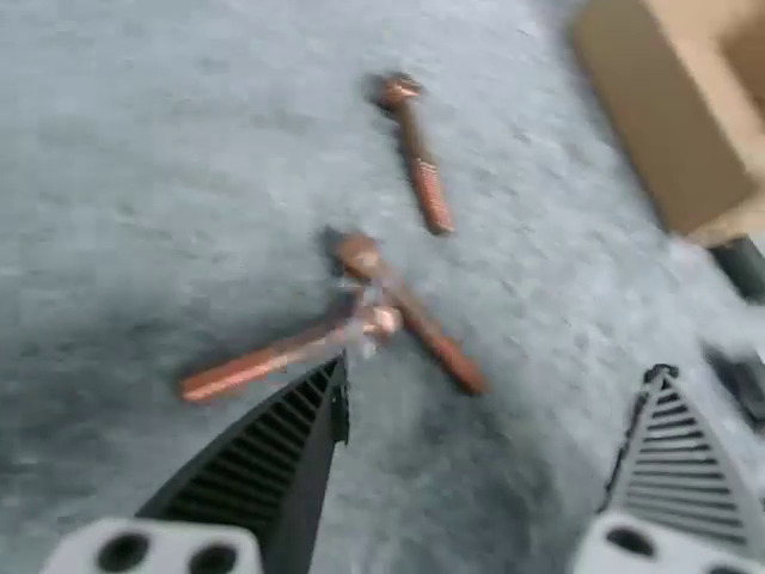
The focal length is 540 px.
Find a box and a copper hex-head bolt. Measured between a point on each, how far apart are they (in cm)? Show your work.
Box: at (675, 66), depth ≈ 27.3 cm
Copper hex-head bolt: at (399, 86), depth ≈ 24.4 cm
Offset across the image ≈ 14.2 cm
Depth offset = 27.3 - 24.4 = 2.9 cm
Distance = sqrt(offset across the image^2 + depth offset^2) = sqrt(14.2^2 + 2.9^2) = 14.5 cm
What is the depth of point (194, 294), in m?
0.180
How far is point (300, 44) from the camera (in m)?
0.249
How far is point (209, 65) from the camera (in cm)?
22.4
